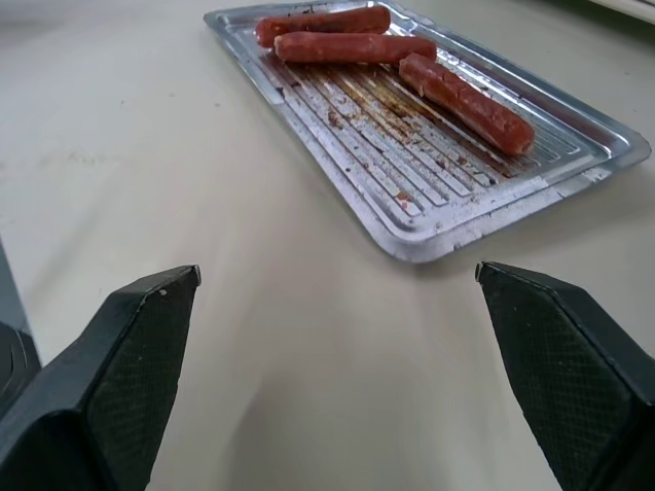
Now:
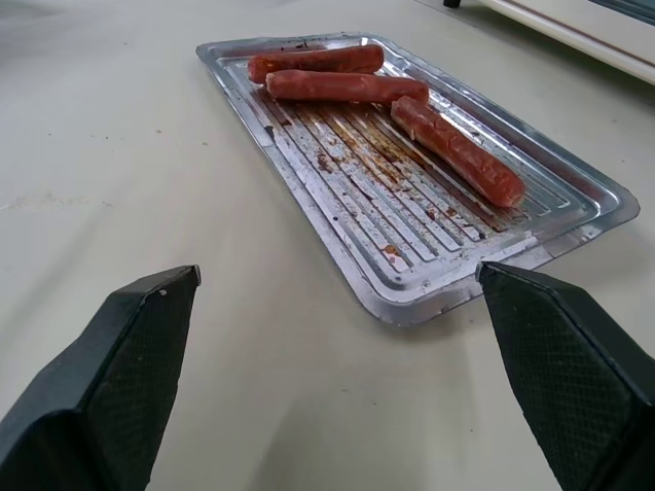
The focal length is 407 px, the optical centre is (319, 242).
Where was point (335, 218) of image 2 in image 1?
[348, 169]
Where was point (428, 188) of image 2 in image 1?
[438, 140]
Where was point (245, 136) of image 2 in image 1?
[256, 98]
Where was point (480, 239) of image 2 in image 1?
[491, 184]
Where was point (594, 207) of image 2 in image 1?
[605, 152]
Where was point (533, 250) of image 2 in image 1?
[543, 192]
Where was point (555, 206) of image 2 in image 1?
[565, 153]
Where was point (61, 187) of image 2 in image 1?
[82, 149]
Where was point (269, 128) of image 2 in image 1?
[280, 89]
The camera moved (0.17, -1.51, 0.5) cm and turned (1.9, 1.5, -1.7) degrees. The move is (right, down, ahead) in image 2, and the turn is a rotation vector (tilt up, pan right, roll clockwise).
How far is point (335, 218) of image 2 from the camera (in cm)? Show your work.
Same point in image 1: (348, 169)
Lens distortion: small
Corrected for the turn = (348, 169) rotated by (-1.9, -1.5, 1.7) degrees = (339, 184)
Parallax in y = 184 − 218 = -34 px
Pixels from centre = 184 − 242 = -58 px
Depth = (focal length × move down − pixels from centre × move ahead) ÷ parallax = (407 × (-1.51) − (-58) × 0.5) ÷ (-34) = (-614.57 − (-29)) ÷ (-34) = -585.57 ÷ (-34) = 17.2 cm
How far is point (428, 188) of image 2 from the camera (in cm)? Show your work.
Same point in image 1: (438, 140)
Lens distortion: small
Corrected for the turn = (438, 140) rotated by (-1.9, -1.5, 1.7) degrees = (428, 158)
Parallax in y = 158 − 188 = -30 px
Pixels from centre = 158 − 242 = -84 px
Depth = (focal length × move down − pixels from centre × move ahead) ÷ parallax = (407 × (-1.51) − (-84) × 0.5) ÷ (-30) = (-614.57 − (-42)) ÷ (-30) = -572.57 ÷ (-30) = 19.1 cm
